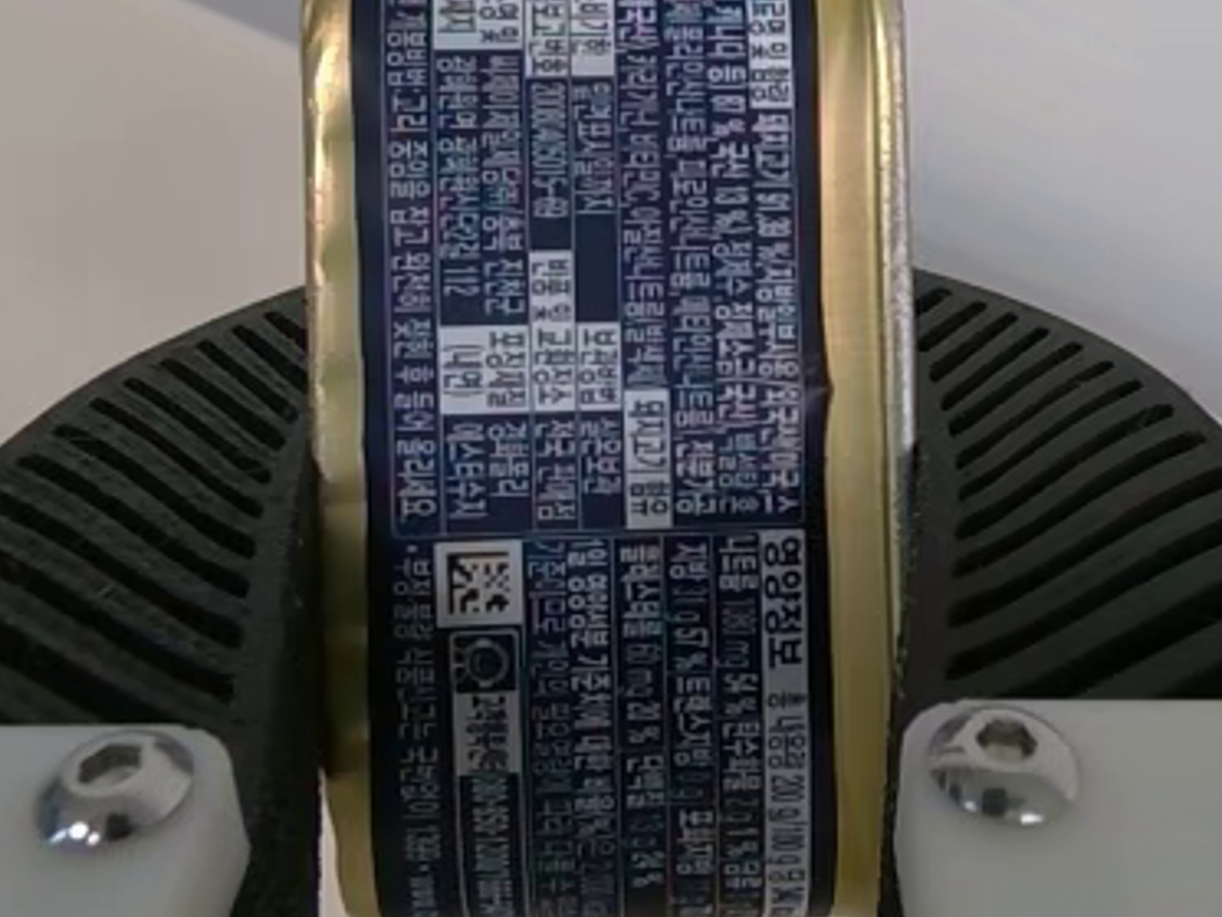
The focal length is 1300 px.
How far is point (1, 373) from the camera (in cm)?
39.4
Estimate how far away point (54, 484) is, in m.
0.090
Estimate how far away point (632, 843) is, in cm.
9.5
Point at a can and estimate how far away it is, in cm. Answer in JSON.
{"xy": [612, 396], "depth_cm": 9.3}
